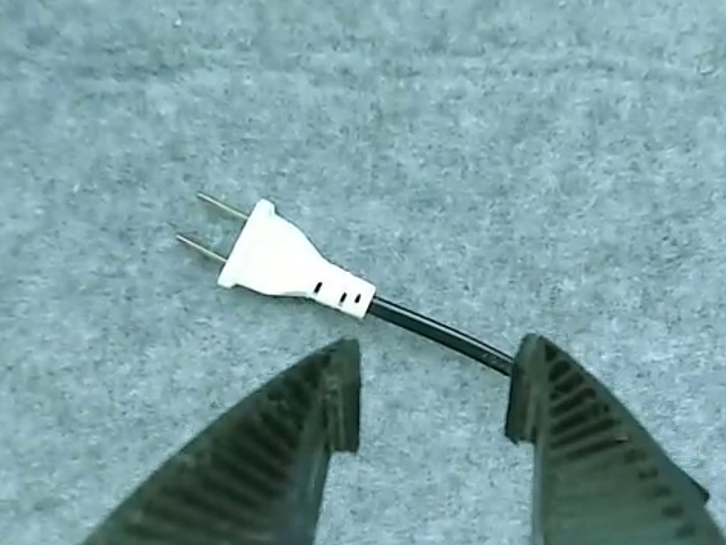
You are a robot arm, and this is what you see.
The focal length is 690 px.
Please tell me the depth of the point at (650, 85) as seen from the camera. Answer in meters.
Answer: 0.185
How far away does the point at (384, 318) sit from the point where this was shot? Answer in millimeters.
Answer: 194
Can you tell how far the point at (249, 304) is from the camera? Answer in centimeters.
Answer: 19.5
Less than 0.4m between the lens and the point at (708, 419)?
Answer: yes
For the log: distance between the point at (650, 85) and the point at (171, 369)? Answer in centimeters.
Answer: 15.5
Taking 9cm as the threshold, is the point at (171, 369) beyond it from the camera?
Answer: yes
